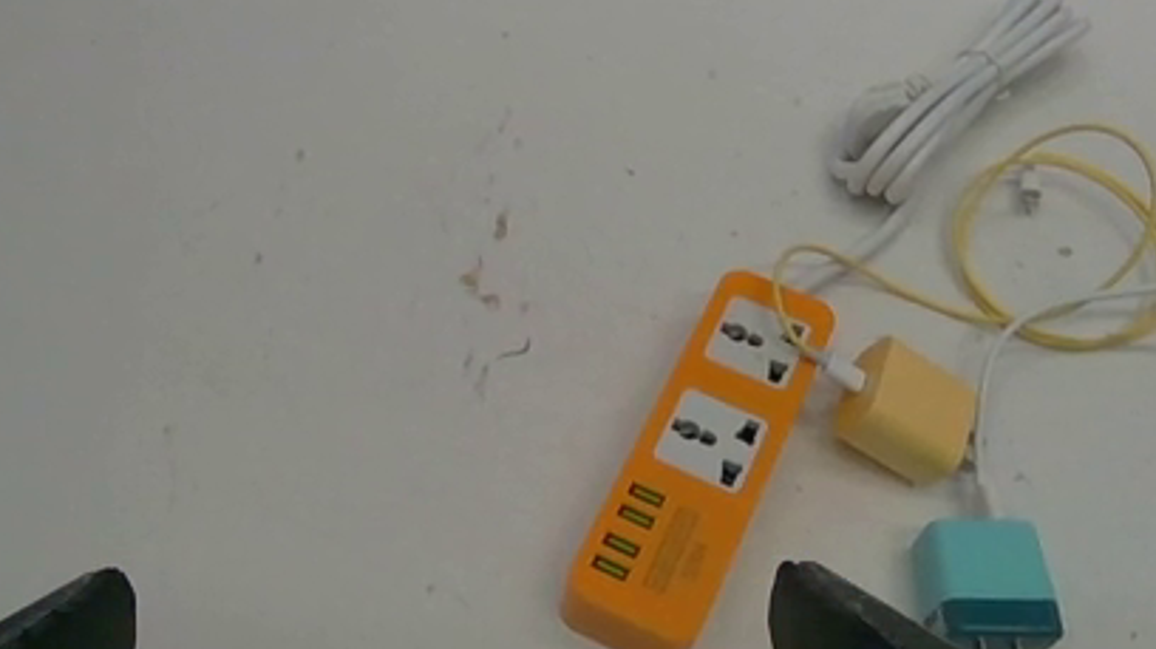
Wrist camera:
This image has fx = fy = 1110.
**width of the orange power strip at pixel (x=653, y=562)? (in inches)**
The orange power strip at pixel (x=653, y=562): about 1.9 in.

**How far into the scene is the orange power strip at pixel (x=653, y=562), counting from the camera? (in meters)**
About 0.378 m from the camera.

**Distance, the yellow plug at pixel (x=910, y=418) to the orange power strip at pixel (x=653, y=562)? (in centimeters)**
It comes to 11.6 cm.

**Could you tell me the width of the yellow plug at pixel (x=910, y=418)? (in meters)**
Around 0.044 m, I'd say.

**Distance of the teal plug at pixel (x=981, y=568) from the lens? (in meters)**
The teal plug at pixel (x=981, y=568) sits about 0.384 m away.

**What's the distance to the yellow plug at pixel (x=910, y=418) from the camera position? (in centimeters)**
Roughly 41.0 cm.

